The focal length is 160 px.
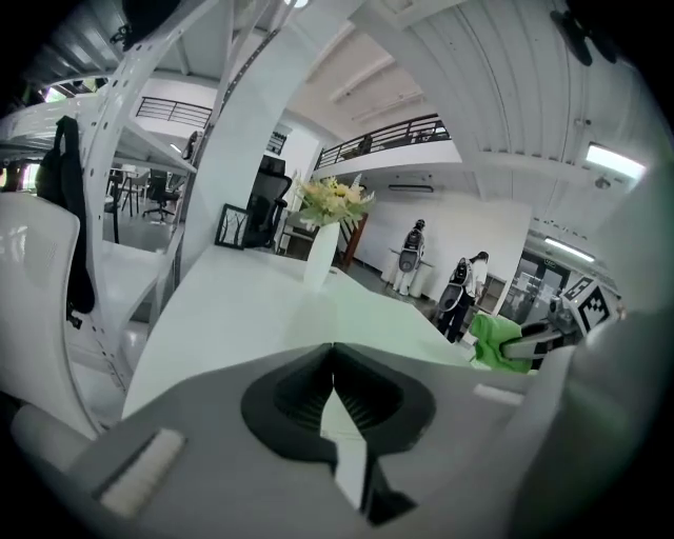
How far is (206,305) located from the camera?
22.4 centimetres

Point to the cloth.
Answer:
[495,342]

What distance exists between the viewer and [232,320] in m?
0.221

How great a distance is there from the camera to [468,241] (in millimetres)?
2619

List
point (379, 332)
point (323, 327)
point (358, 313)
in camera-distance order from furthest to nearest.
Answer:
point (358, 313) → point (379, 332) → point (323, 327)

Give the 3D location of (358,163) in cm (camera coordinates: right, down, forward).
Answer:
(71.0, -272.2, 375.5)

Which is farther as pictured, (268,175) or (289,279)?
(268,175)

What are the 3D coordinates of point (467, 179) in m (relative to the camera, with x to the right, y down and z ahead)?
(2.657, -1.705, 2.326)

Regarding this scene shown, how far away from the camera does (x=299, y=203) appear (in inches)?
103.16

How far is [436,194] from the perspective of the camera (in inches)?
122.75

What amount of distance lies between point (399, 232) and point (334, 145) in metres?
4.208

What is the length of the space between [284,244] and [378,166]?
271.5cm

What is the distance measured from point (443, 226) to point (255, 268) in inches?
149.89

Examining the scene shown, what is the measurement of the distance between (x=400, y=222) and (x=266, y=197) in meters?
3.453

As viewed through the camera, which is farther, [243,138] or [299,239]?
[299,239]

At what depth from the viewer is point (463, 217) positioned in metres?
2.677

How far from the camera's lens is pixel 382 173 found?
3.460 meters

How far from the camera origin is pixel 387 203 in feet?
13.598
